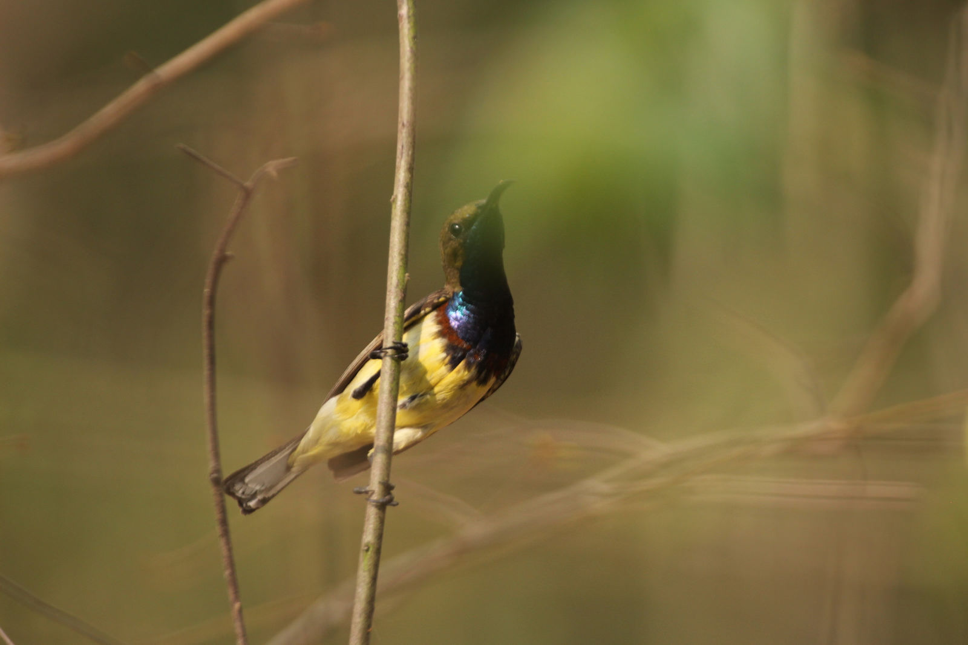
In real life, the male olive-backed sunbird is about 0.102m long.
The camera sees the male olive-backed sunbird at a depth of 0.280m.
